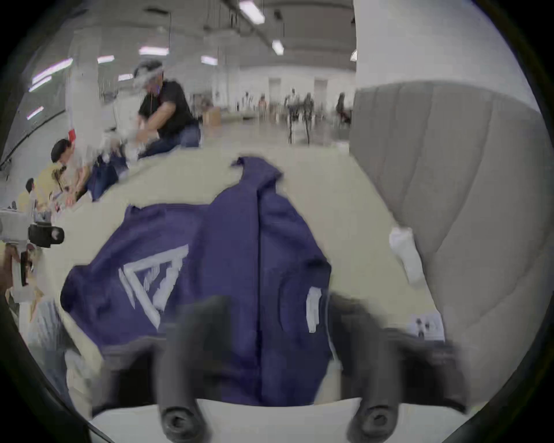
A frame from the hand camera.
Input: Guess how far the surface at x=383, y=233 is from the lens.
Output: I'd estimate 347 millimetres.
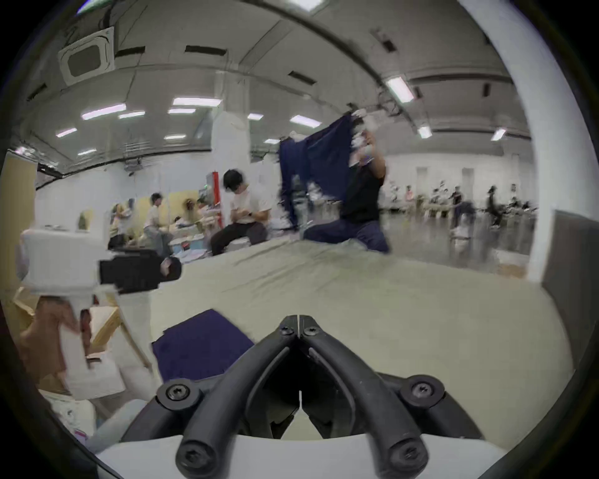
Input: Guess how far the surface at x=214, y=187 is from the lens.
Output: I'd estimate 4176 millimetres.
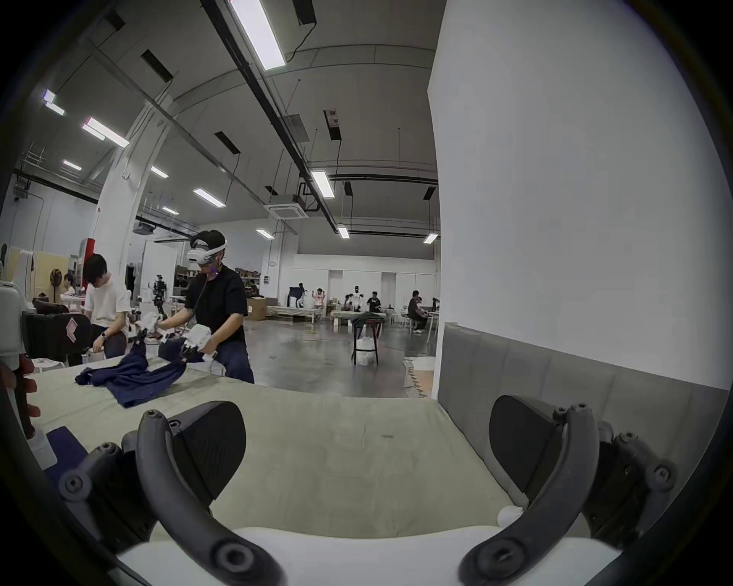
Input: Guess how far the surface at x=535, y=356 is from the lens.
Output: I'd estimate 372 millimetres.
